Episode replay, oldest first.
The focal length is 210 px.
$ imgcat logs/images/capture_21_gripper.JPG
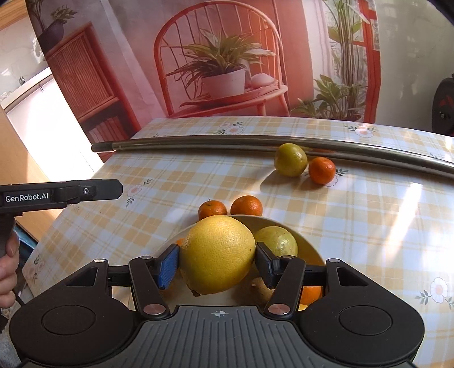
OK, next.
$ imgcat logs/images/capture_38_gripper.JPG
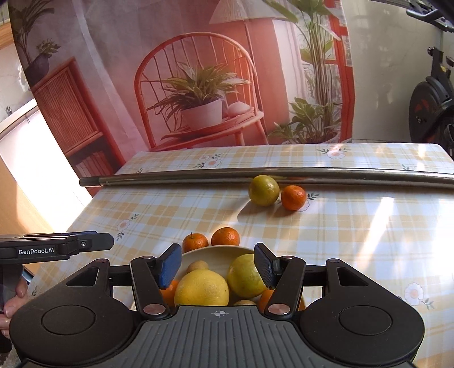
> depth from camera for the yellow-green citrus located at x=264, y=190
12 in
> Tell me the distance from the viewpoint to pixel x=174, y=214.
15 in
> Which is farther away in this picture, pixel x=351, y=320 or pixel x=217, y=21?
pixel x=217, y=21
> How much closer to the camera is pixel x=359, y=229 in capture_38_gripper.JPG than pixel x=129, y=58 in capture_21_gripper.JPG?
10 in
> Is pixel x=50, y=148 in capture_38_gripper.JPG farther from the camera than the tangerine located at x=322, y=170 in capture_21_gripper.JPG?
yes
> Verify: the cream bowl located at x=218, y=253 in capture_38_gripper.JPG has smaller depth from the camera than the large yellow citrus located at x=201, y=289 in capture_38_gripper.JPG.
no
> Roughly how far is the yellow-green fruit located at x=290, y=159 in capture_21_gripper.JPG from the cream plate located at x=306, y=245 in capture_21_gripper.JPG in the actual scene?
5 in
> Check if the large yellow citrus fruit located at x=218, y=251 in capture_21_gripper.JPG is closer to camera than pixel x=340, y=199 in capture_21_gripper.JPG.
yes
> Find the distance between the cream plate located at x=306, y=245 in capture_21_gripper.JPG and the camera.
7 in
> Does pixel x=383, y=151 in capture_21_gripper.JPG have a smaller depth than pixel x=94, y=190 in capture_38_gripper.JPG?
yes
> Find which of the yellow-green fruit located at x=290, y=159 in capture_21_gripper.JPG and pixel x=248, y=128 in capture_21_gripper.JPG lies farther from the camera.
pixel x=248, y=128 in capture_21_gripper.JPG
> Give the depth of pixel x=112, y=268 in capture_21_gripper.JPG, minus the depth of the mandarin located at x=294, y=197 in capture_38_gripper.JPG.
-8 in
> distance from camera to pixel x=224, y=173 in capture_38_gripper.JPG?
15 in
